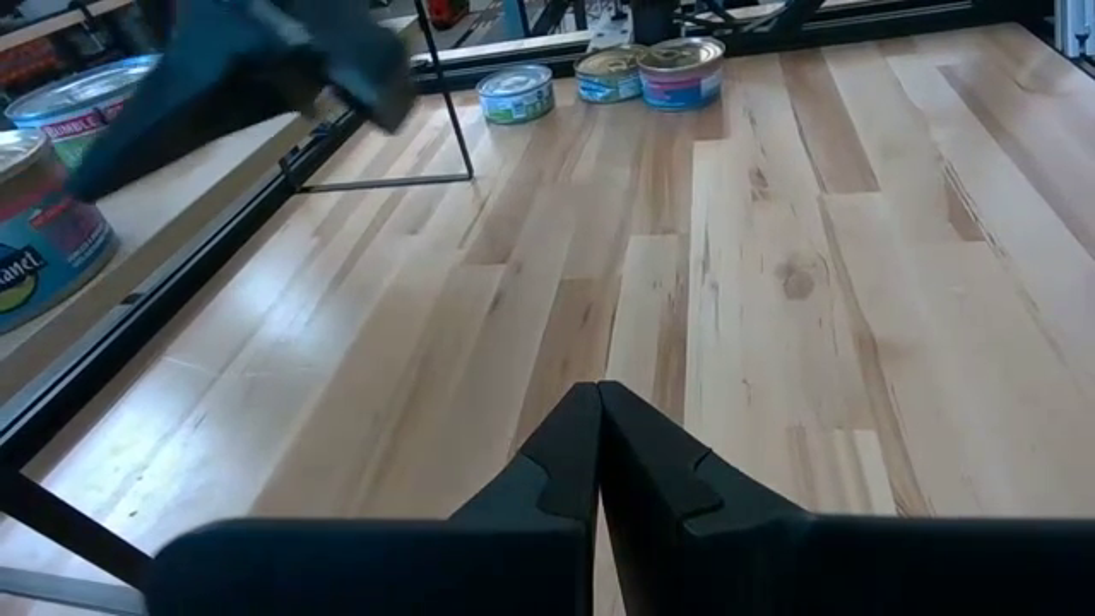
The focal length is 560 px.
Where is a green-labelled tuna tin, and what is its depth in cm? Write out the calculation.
Position in the image: (515, 91)
Opposite edges: (480, 103), (552, 87)
Size in the image = √((552 - 480)² + (103 - 87)²) = 74 px
True size ≈ 8.1 cm
Depth = focal length · true size / size in the image = 560 · 8.1 / 74 = 61.3 cm
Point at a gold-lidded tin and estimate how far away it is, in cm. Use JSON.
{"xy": [606, 69], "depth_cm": 59.3}
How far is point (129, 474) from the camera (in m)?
0.325
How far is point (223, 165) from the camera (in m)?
0.268
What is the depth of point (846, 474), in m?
0.244
